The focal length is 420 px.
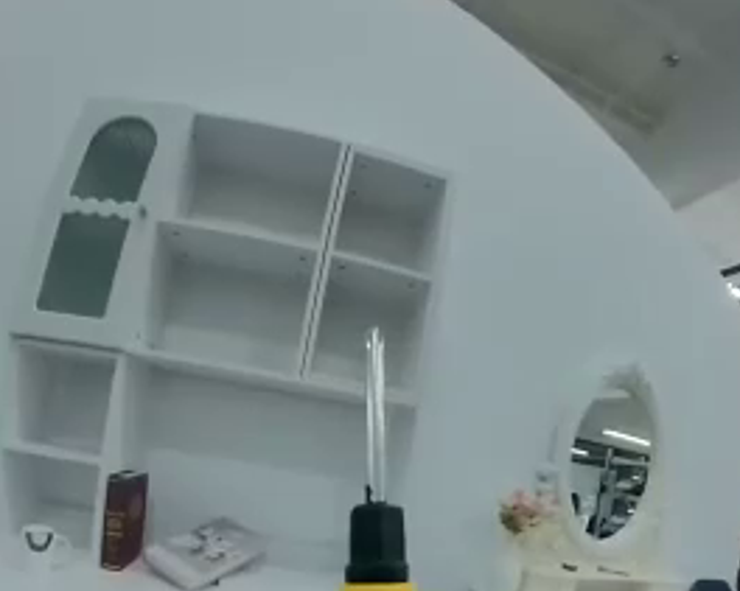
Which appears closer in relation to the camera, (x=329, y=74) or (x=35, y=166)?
(x=35, y=166)

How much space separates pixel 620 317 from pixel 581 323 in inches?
8.23

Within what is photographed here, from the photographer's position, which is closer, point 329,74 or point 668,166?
point 329,74

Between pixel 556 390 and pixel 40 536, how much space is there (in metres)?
1.560

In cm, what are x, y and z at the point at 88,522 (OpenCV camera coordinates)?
(-80.9, 57.1, 93.5)

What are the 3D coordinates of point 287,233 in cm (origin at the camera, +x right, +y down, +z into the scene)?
(-24.9, -19.3, 134.4)

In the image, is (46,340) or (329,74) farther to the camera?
(329,74)

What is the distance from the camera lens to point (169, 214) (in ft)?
3.553

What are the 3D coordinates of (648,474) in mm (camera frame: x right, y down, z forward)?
(1137, 638, 1403)

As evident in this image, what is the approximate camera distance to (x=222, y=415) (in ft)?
3.744

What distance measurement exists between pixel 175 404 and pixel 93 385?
24.9cm

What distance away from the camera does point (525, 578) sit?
105.0 cm

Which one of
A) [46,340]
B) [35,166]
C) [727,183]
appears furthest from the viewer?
[727,183]

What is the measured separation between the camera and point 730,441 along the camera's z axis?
1550mm

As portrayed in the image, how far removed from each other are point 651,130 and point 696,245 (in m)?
5.052

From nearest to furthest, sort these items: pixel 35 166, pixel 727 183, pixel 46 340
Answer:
1. pixel 46 340
2. pixel 35 166
3. pixel 727 183

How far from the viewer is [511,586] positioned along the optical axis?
104.1 centimetres

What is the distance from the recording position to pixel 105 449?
833mm

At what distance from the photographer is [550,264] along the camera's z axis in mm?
1540

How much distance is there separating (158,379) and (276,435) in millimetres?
379

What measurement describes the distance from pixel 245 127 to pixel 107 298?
57.9 cm

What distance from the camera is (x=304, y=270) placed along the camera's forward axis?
3.938 feet

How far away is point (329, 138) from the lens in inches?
47.03
